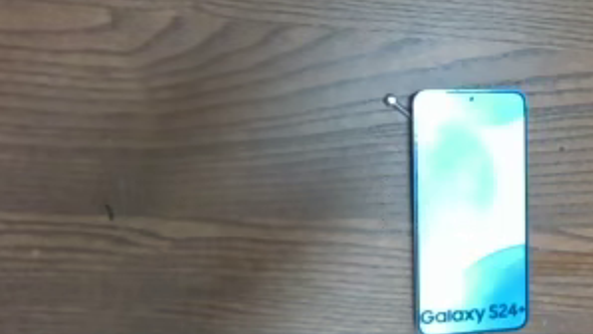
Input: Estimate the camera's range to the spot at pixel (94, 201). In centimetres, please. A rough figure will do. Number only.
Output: 41
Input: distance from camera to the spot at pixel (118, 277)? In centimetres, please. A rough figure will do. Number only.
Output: 42
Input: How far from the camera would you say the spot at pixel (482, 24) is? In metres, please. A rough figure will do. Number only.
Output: 0.41
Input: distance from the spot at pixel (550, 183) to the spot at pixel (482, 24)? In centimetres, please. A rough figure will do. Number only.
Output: 12
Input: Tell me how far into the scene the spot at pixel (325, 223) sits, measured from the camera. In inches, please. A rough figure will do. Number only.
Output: 16
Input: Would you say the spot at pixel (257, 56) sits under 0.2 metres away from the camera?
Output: nope
